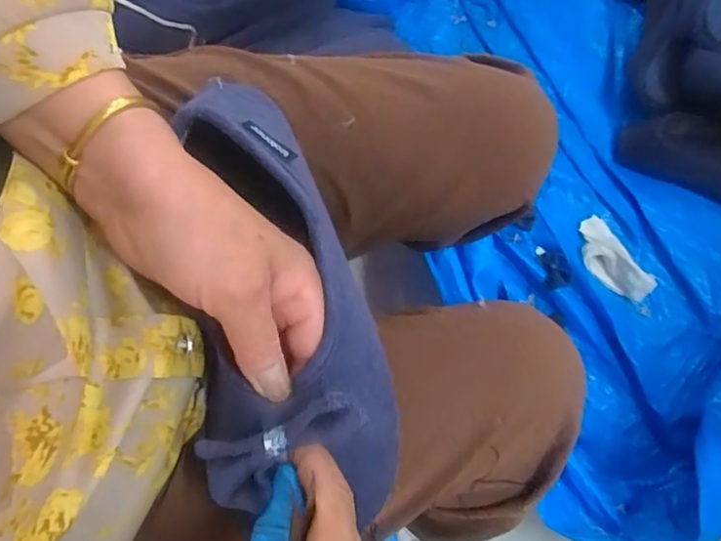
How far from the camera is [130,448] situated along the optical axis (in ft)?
0.896

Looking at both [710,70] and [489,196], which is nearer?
[489,196]

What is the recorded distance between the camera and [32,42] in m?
0.227

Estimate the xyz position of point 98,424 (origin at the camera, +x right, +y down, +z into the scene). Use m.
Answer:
(-0.119, 0.070, 0.259)

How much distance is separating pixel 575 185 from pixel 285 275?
0.683 m

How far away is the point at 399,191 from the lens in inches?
13.75

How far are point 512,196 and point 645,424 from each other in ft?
1.807

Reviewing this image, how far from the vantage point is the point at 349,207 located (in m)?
0.358

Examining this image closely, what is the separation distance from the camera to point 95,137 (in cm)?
23.8

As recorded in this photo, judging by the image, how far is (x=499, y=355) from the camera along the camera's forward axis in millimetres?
324

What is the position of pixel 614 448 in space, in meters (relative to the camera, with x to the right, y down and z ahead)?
(0.338, 0.237, 0.738)

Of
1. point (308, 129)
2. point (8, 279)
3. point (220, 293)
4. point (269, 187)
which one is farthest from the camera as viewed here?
point (308, 129)

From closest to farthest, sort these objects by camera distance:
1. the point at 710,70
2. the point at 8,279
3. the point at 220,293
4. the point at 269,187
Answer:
the point at 8,279
the point at 220,293
the point at 269,187
the point at 710,70

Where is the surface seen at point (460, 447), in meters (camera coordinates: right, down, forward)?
(0.056, 0.098, 0.310)

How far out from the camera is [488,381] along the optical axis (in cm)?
31.6

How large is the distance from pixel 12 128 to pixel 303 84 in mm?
162

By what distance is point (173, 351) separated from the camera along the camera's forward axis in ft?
0.891

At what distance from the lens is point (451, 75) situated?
13.74 inches

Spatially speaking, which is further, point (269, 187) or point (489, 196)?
point (489, 196)

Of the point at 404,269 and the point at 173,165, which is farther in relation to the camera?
the point at 404,269

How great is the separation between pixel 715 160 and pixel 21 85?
2.799 feet

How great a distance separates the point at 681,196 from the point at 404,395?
678 millimetres

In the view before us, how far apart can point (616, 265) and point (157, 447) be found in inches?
26.66
